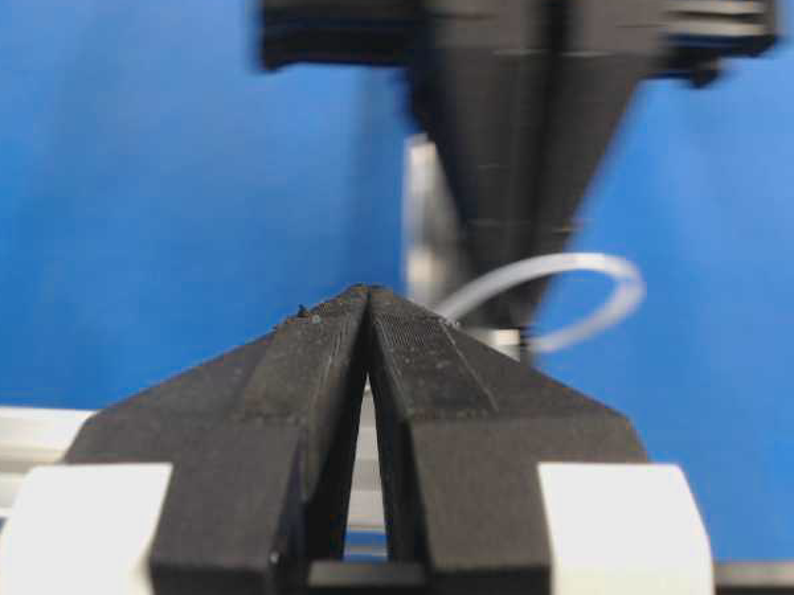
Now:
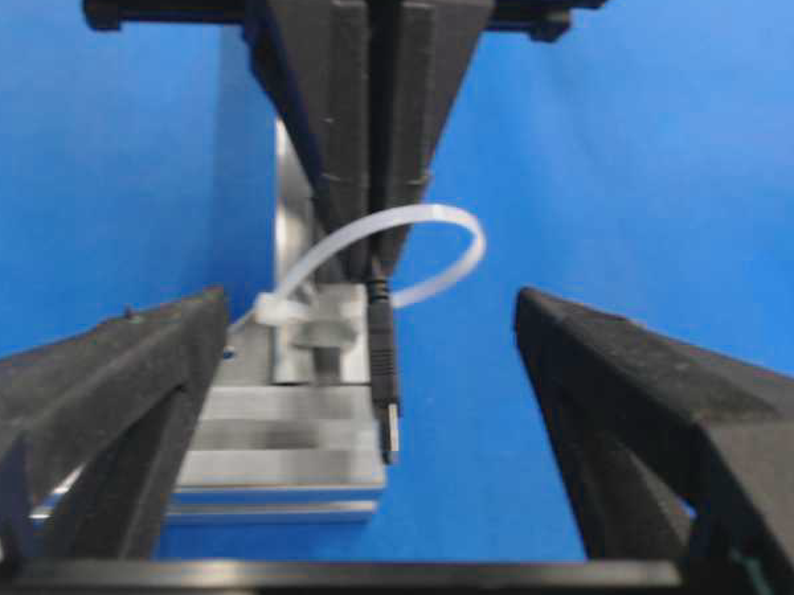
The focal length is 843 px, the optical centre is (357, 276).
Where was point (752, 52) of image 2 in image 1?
out of view
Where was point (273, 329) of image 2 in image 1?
hidden
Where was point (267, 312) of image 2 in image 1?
hidden
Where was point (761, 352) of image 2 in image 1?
out of view
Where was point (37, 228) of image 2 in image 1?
[179, 260]
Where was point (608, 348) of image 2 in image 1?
on the gripper
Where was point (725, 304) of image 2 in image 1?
out of view
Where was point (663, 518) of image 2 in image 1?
on the gripper
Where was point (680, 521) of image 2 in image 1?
on the gripper
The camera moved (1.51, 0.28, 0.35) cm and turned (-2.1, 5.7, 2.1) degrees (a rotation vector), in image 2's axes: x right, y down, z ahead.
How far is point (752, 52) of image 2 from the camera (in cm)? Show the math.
In image 1: out of view, so can't triangulate
Depth ≈ 37.4 cm
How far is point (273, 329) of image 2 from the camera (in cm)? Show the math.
In image 1: hidden, so can't triangulate
Depth ≈ 23.3 cm
